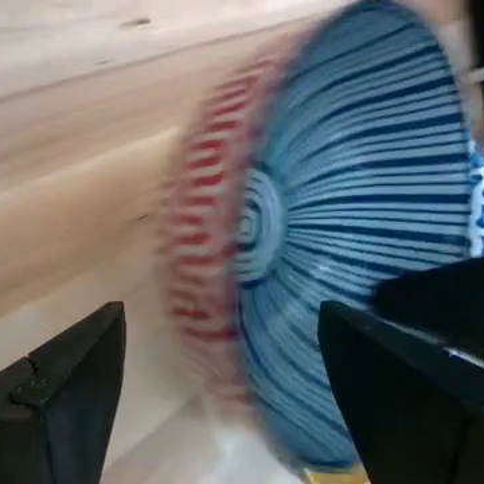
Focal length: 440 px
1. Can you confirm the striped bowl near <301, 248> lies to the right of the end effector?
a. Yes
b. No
a. Yes
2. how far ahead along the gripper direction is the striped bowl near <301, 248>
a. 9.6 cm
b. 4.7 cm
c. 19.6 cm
a. 9.6 cm
